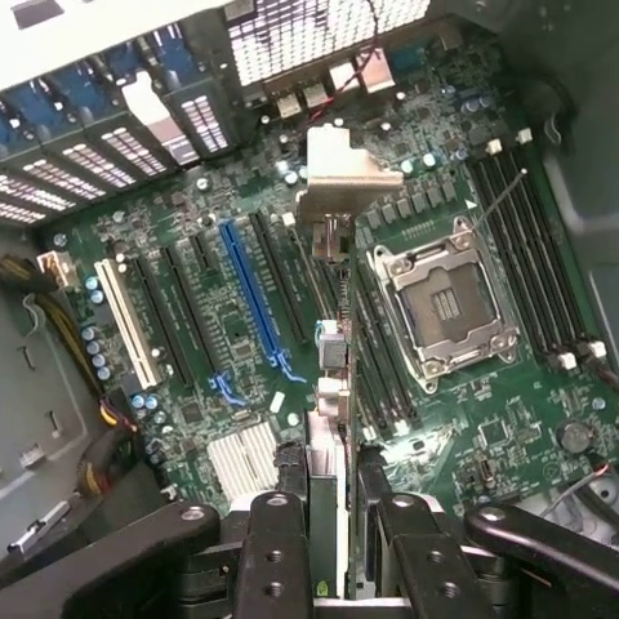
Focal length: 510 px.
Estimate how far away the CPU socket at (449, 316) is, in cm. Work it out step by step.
Physical span: about 8.3 cm
Edge pixels: (423, 246), (468, 365)
Span in pixels = sqrt((468 - 423)^2 + (365 - 246)^2) = 127 px
Depth = focal length * physical span / span in pixels = 510 * 8.3 / 127 = 33.3 cm
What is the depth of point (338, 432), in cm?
14.7
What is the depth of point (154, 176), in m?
0.320
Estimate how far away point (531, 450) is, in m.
0.338
